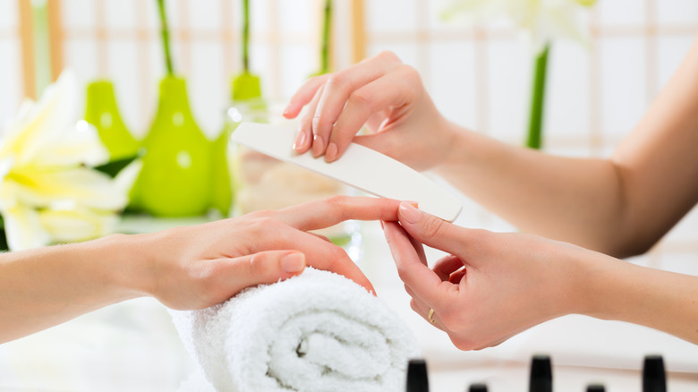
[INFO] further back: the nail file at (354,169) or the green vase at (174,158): The green vase
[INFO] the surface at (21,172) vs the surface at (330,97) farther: The surface at (21,172)
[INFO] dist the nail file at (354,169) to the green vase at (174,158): 460 millimetres
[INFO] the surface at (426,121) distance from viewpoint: 896 millimetres
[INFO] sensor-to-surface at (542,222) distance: 1003 millimetres
